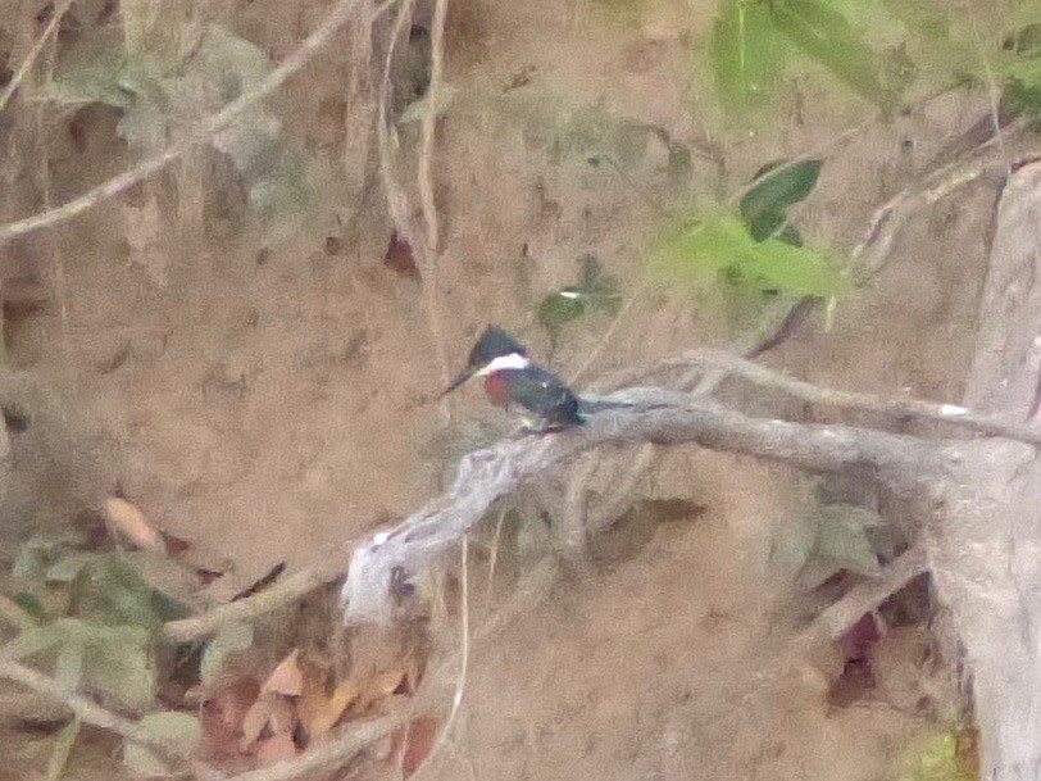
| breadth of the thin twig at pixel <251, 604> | 0.03 m |
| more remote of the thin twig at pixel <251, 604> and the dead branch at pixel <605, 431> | The thin twig |
